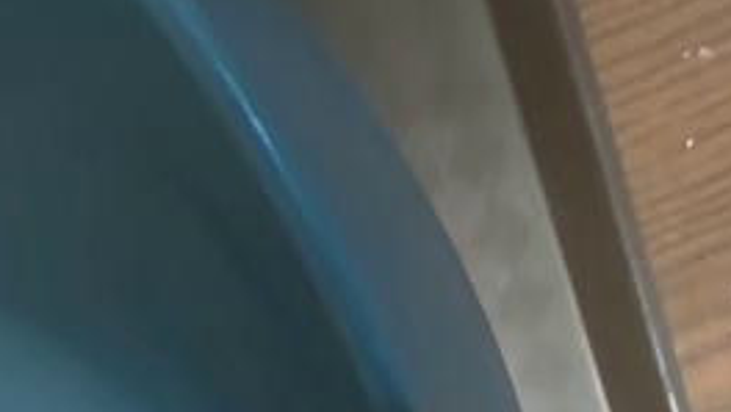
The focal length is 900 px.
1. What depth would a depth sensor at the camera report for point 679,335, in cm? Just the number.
21.6
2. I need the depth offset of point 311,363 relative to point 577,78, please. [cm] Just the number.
-10.2
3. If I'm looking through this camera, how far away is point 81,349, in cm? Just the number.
12.6
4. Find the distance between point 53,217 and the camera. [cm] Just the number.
12.2
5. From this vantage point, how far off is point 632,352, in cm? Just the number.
21.2
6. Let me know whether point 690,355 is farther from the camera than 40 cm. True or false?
false
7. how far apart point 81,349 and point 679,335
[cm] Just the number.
14.8
